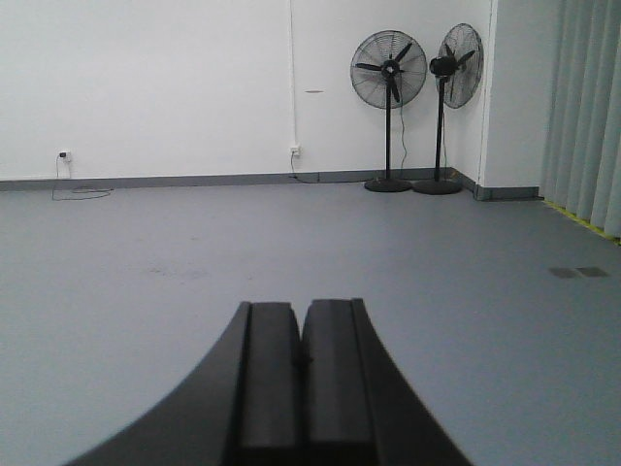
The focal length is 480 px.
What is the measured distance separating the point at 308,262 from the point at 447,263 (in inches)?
27.92

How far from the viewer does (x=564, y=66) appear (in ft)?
9.834

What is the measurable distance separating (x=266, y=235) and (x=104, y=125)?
2.017 metres

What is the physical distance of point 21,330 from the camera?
78.08 inches

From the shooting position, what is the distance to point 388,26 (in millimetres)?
3782

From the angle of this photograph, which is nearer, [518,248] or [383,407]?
[383,407]

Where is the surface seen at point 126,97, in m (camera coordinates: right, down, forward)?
(-1.411, -0.958, 3.976)

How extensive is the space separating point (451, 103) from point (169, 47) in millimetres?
2276

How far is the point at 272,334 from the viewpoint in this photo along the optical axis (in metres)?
0.109

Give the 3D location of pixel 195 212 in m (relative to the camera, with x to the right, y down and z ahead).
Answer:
(-0.740, -0.009, 3.472)

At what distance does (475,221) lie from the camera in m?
3.012

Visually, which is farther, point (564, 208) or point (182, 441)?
point (564, 208)

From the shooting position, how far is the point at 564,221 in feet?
9.631

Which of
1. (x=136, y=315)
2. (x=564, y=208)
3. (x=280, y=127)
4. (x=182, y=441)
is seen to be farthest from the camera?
(x=280, y=127)

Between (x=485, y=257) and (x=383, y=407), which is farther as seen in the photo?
(x=485, y=257)

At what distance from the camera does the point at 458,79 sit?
364.2 cm

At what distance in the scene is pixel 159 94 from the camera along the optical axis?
3970mm

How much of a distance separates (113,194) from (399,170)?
2426mm

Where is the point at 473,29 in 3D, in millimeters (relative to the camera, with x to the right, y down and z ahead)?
(1260, -1320, 3452)

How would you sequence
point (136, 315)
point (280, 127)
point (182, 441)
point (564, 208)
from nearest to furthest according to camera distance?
1. point (182, 441)
2. point (136, 315)
3. point (564, 208)
4. point (280, 127)

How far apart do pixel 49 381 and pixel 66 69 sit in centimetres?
303.2

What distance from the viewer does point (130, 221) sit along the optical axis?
3.305 meters

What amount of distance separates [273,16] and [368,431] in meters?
4.037
